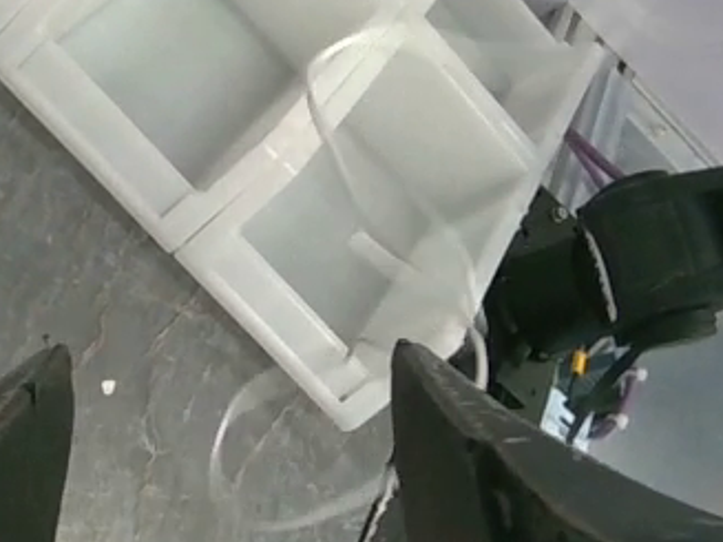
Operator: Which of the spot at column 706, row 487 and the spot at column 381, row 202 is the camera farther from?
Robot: spot at column 706, row 487
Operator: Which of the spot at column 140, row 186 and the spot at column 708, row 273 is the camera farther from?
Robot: spot at column 708, row 273
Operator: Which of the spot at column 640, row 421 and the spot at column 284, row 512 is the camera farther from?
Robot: spot at column 640, row 421
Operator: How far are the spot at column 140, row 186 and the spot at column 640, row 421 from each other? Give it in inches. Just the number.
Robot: 15.6
